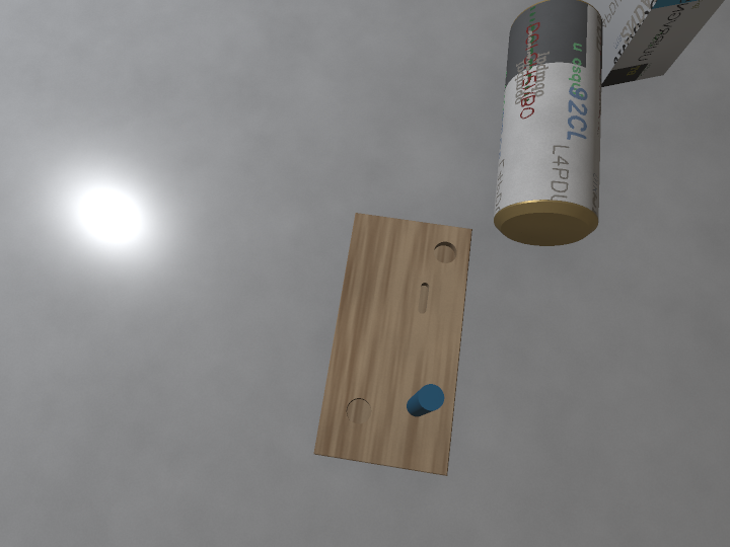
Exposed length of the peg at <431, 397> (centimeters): 7
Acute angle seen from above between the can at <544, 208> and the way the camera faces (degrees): 9
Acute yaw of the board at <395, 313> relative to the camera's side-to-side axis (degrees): 81
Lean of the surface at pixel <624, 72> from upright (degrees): 0
